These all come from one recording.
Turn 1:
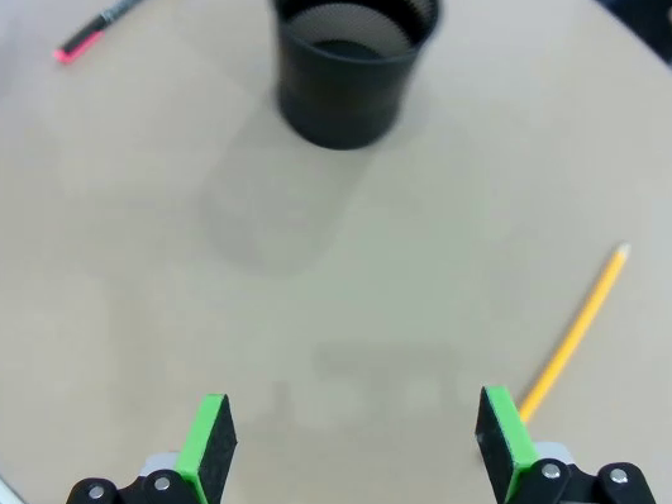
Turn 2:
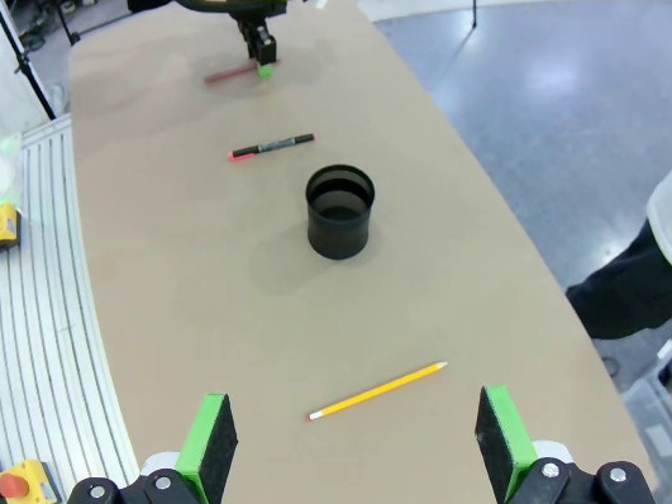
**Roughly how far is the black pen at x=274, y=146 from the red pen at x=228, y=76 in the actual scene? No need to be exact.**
0.20 m.

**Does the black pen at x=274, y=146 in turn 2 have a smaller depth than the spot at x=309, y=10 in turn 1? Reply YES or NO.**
NO.

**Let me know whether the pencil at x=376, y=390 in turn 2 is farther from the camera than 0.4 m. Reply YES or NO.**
YES.

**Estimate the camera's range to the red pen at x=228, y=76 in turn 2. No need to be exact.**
0.76 m.

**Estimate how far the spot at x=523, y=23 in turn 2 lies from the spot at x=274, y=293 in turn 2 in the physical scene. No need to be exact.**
2.66 m.

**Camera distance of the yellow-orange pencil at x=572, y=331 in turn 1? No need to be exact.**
0.27 m.

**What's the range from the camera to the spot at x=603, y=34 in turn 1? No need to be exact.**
0.32 m.

